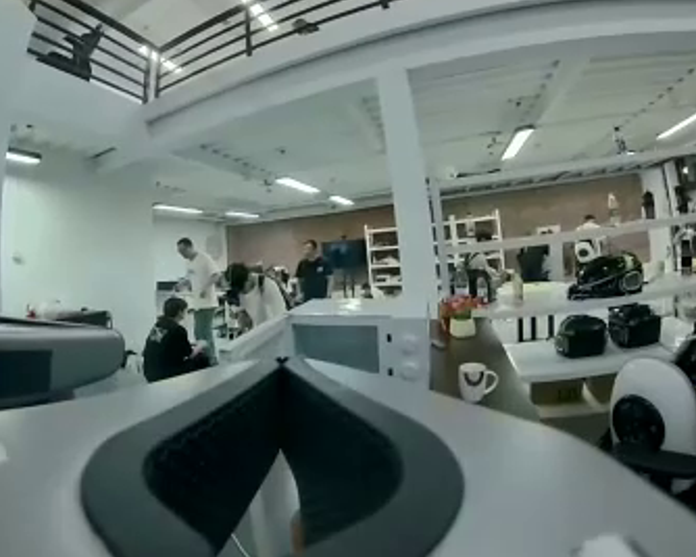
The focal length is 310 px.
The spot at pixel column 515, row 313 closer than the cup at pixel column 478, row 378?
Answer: no
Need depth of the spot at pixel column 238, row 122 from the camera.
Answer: 217.8 cm
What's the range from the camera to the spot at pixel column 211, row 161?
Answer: 337.5 cm
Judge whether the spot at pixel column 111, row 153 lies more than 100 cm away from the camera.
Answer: yes
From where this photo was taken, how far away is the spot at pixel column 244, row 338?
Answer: 72.4 cm
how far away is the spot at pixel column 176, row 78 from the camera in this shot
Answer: 250.1 cm
